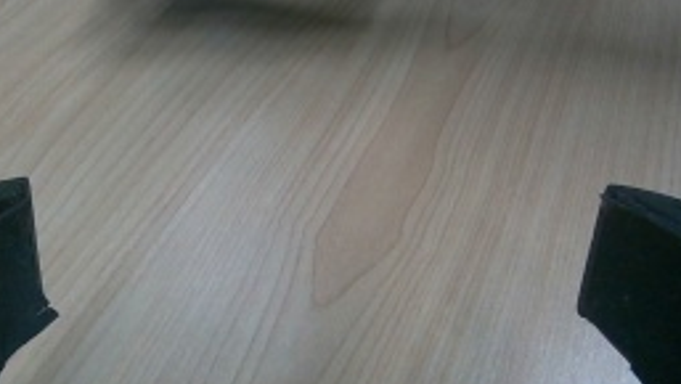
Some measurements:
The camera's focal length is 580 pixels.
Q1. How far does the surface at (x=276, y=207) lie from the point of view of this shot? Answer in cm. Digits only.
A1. 18

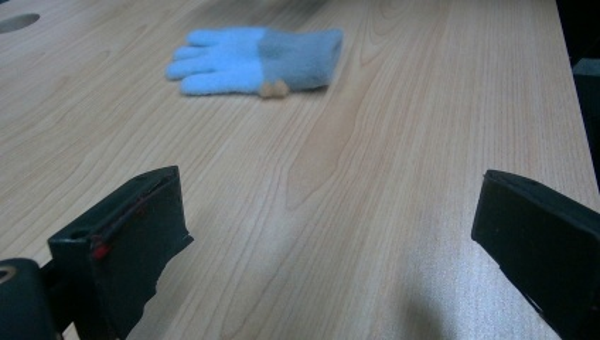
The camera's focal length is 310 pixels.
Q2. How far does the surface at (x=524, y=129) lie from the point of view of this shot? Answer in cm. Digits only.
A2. 16

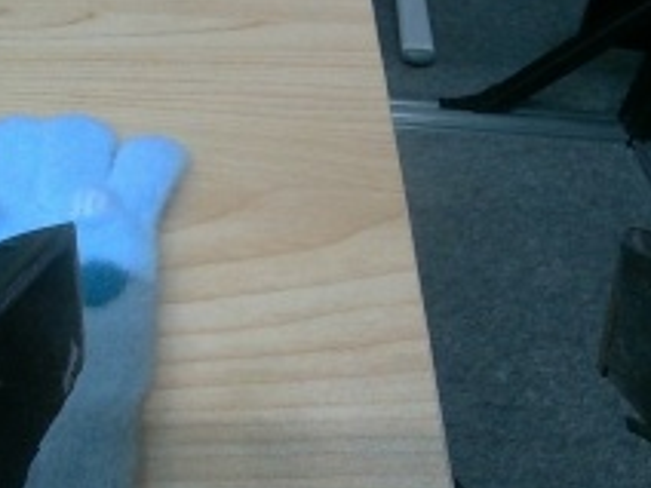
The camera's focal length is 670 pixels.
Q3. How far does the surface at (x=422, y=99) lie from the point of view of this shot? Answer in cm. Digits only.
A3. 129

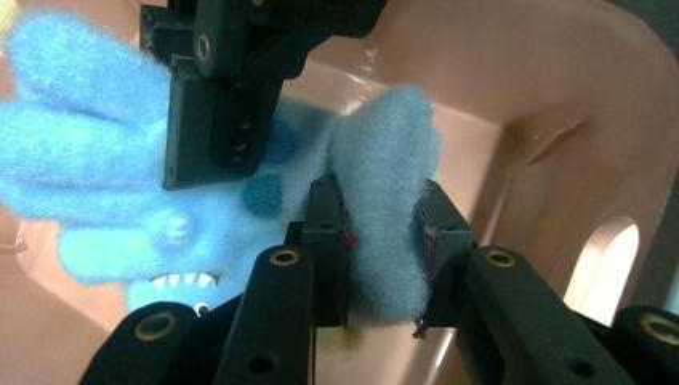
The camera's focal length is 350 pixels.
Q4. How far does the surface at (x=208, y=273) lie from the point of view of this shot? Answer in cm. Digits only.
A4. 9

